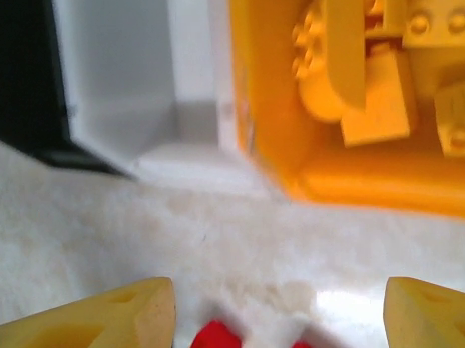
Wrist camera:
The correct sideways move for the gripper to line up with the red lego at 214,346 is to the left.
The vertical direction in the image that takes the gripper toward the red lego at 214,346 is down.
